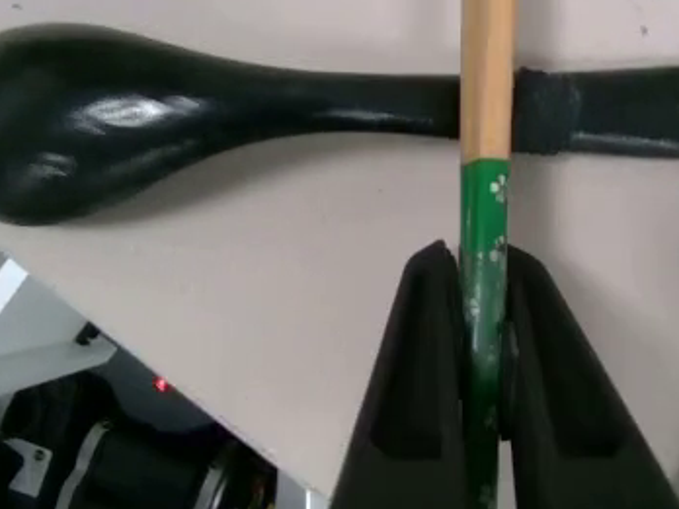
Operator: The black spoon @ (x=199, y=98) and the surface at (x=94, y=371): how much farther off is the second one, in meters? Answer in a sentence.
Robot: I'd say 0.633 m.
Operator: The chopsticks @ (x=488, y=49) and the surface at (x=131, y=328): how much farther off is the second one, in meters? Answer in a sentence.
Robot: I'd say 0.042 m.
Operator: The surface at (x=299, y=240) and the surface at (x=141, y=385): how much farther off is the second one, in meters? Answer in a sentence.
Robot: I'd say 0.582 m.
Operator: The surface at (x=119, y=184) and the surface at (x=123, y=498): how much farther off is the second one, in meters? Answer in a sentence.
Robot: I'd say 0.636 m.
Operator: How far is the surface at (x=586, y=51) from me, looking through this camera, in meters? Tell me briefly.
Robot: Depth: 0.136 m.
